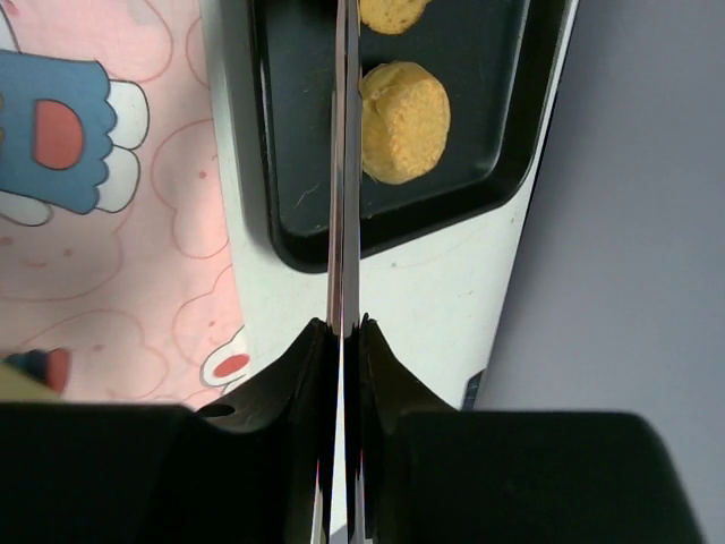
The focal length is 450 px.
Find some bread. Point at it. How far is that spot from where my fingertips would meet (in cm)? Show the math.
Where the fingertips would meet: pixel (344, 328), depth ≈ 14.9 cm
Bread: pixel (406, 108), depth ≈ 23.2 cm
Forward = object depth - fingertip depth = 23.2 - 14.9 = 8.3 cm
Right of the fingertips ≈ 2.9 cm
Down from the fingertips ≈ -10.6 cm
Straight-line distance = √(forward² + right² + down²) = √(8.3² + 2.9² + (-10.6)²) = 13.8 cm
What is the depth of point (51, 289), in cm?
19.5
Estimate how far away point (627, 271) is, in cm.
40.1
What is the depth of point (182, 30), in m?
0.184
